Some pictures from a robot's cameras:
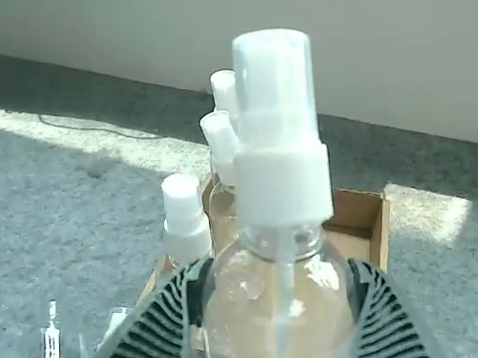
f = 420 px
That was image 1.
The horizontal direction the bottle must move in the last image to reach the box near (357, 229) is right.
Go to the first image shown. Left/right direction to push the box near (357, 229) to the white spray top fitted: left.
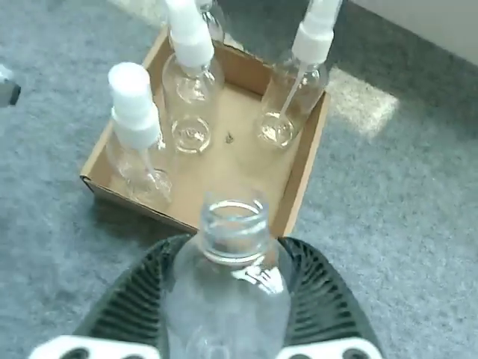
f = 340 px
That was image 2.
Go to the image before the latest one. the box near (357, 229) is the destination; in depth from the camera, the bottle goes farther
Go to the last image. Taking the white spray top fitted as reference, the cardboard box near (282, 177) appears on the right side in the photo.
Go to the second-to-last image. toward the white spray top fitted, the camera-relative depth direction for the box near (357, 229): closer
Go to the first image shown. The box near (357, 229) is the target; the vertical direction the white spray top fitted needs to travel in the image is down.
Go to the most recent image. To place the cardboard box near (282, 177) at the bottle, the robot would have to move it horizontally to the left in the image.
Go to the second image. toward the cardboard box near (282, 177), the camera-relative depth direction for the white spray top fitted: farther
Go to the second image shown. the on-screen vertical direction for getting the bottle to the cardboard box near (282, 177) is down
